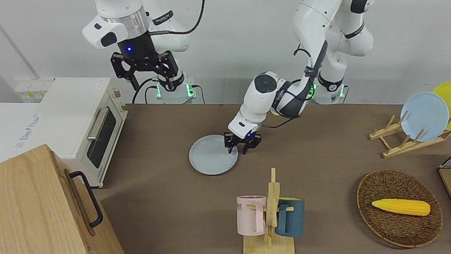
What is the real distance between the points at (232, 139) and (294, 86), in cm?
29.8
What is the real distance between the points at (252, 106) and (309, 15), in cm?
30.8
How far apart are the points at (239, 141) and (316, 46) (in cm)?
40.5
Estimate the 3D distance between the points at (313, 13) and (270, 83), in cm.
23.2
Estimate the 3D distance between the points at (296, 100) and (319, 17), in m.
0.241
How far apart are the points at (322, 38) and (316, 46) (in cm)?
2.8
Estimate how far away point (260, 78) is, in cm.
82.0
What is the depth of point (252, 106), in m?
0.843
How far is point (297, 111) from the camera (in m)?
0.894
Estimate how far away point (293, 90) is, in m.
0.882
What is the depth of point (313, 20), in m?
0.805
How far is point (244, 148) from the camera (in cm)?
107.8
